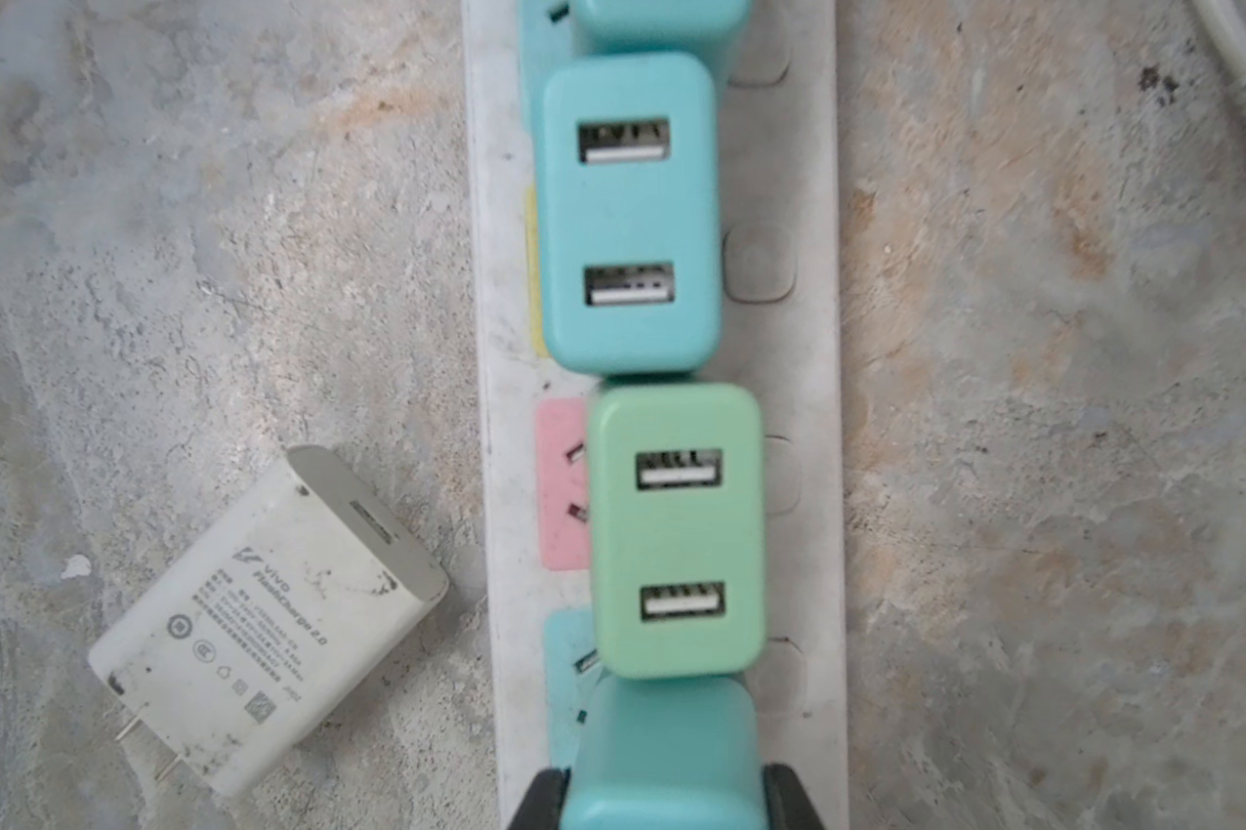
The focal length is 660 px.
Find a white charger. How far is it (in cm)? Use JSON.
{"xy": [300, 590], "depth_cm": 14.4}
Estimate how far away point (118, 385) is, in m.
0.164
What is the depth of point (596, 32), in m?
0.102
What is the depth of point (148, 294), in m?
0.163
